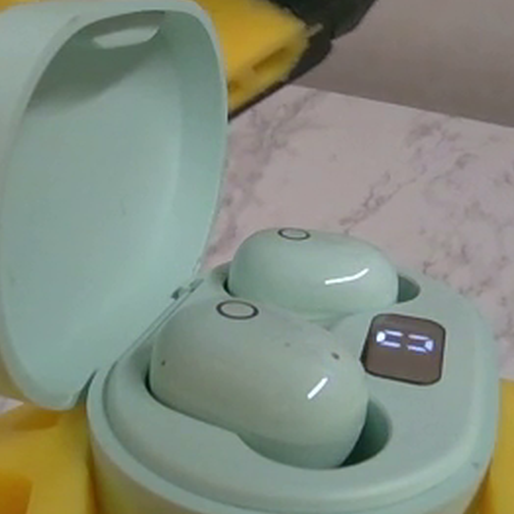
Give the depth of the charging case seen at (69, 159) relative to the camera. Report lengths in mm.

~82 mm

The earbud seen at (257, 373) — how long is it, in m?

~0.021 m

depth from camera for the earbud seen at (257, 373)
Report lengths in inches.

~2.6 in

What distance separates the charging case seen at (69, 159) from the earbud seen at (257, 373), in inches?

~1.3 in

